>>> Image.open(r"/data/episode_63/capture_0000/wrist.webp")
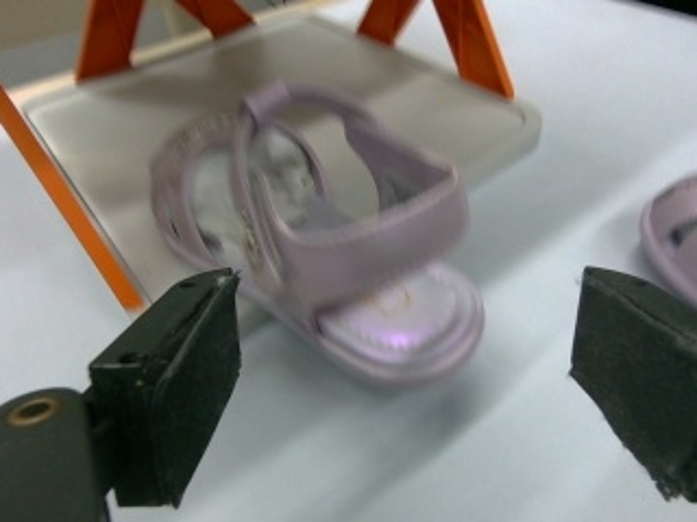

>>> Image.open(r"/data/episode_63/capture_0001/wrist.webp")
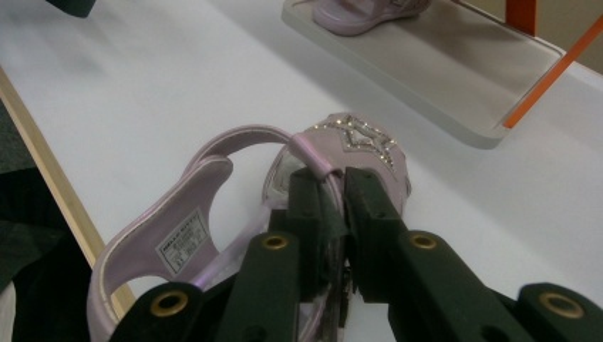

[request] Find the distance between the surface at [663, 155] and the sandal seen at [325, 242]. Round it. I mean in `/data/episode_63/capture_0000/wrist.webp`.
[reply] approximately 0.22 metres
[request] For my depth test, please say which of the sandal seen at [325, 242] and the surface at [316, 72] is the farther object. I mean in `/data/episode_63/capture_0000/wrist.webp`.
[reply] the surface at [316, 72]
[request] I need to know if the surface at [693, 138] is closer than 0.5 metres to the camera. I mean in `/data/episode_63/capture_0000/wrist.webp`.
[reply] yes
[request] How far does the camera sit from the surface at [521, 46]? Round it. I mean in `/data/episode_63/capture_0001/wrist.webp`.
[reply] approximately 0.36 metres
